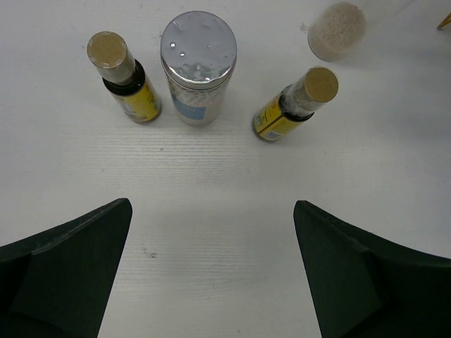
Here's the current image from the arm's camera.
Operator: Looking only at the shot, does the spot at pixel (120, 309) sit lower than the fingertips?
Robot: Yes.
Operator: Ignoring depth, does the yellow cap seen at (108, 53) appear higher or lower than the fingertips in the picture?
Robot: Higher.
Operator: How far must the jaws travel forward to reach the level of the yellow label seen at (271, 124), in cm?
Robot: ~14.1 centimeters.
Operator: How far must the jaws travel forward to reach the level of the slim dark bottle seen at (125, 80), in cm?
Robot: ~11.2 centimeters.
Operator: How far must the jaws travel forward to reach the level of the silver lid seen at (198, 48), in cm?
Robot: ~11.4 centimeters.
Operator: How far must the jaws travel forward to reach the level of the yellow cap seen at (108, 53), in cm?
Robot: ~10.3 centimeters.
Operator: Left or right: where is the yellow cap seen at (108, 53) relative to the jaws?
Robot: Left.
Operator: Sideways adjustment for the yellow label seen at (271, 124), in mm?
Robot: Right 56 millimeters.
